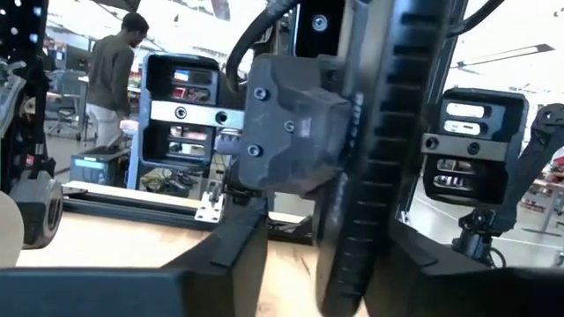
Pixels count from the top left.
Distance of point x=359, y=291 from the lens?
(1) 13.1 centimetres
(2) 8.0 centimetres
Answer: 2
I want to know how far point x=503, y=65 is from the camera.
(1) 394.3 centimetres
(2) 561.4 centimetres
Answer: 1
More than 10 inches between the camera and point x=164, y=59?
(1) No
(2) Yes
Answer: 1
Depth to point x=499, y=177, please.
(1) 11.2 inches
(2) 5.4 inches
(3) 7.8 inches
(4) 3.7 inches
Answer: 2
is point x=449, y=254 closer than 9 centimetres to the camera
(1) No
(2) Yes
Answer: 2
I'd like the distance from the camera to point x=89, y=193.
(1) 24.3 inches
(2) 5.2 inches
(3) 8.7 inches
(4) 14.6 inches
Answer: 1
